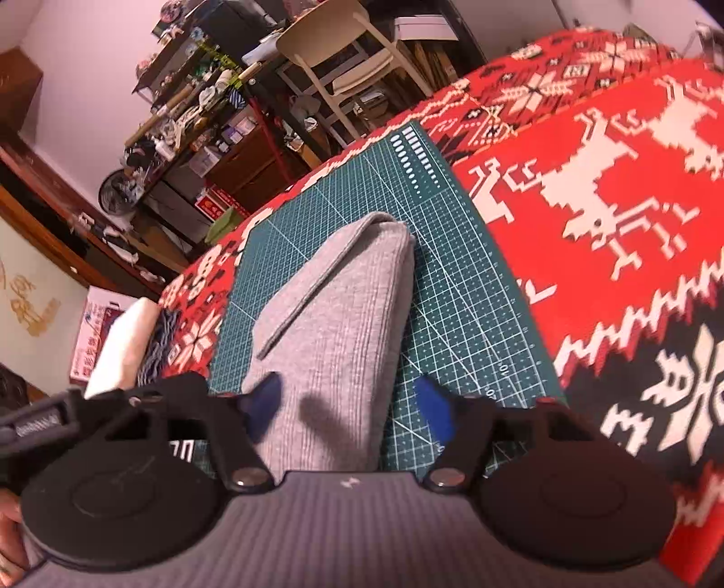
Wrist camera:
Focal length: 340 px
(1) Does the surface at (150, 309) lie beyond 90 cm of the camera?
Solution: Nope.
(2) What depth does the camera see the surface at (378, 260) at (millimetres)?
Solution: 203 mm.
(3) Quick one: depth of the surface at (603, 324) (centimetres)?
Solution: 12.9 cm.
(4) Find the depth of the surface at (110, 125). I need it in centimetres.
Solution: 172.9 cm.
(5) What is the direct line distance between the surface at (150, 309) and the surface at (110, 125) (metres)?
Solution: 2.262 m.
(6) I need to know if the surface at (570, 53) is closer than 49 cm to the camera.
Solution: Yep.
